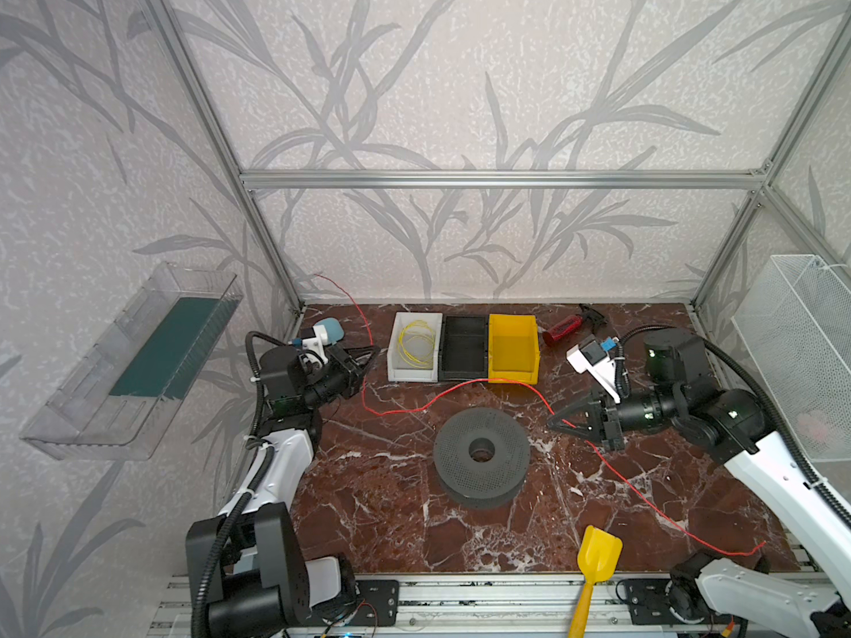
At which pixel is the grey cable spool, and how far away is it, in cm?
(484, 485), 82.4 cm
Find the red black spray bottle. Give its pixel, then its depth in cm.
(559, 329), 112.7 cm
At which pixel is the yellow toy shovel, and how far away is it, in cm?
(599, 553), 80.0 cm
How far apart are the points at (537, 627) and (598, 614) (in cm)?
10.9
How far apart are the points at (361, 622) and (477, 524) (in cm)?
26.0
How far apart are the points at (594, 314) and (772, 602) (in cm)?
77.2
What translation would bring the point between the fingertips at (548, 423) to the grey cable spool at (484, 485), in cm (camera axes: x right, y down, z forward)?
-9.2, 16.1, 20.2
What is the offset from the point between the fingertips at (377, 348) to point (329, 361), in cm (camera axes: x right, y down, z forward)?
-6.6, 2.2, -7.6
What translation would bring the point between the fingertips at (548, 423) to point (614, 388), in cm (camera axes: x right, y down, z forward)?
7.9, -5.9, -5.8
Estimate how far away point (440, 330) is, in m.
1.078
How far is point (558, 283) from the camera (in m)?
1.240
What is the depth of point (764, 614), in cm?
54.1
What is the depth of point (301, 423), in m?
0.626
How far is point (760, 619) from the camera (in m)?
0.553
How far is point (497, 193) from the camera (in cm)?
102.0
